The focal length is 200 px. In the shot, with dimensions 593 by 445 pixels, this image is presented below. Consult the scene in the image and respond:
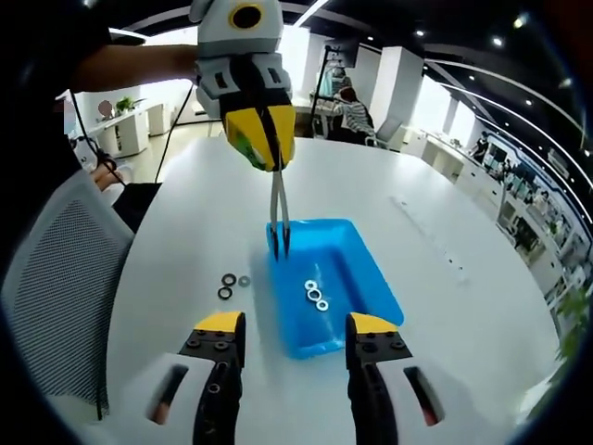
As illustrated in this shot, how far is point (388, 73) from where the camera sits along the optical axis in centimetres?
282.1

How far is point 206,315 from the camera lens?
19.2 cm

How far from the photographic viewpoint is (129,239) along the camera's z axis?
0.24m

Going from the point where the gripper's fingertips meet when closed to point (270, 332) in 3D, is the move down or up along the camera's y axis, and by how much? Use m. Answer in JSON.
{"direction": "down", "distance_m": 0.055}

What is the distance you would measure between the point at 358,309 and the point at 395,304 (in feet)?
0.19

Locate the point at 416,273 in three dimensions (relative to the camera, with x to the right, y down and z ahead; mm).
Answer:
(204, 80, 286)

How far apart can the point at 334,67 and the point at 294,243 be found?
6.466 ft

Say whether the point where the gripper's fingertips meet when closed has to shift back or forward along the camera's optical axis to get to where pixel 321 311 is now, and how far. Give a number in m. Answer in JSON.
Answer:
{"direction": "forward", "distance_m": 0.092}

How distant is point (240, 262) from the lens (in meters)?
0.26

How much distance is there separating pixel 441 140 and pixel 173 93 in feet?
19.44

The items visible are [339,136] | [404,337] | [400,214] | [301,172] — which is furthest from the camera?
[339,136]

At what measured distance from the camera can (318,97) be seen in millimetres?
1604

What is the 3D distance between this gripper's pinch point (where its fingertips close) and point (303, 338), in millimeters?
89

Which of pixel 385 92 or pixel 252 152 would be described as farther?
pixel 385 92

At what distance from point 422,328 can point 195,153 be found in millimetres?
704

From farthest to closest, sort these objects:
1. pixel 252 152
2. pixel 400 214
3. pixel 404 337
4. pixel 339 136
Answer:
1. pixel 339 136
2. pixel 400 214
3. pixel 404 337
4. pixel 252 152

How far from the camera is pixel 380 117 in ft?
11.18

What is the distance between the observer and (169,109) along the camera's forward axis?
2915mm

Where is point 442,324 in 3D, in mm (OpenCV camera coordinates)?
(220, 148, 210)

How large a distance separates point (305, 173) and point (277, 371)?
441 mm

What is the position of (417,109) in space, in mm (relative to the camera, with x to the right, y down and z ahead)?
(2813, -2744, 3364)

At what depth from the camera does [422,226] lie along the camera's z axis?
39.6cm

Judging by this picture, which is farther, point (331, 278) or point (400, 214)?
point (400, 214)

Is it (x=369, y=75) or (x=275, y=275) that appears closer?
(x=275, y=275)

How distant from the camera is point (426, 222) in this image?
41.4cm

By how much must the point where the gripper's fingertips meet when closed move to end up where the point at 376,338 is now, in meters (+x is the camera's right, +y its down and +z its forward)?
(0.033, -0.009, -0.050)

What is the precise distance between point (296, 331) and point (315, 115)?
2.38 m
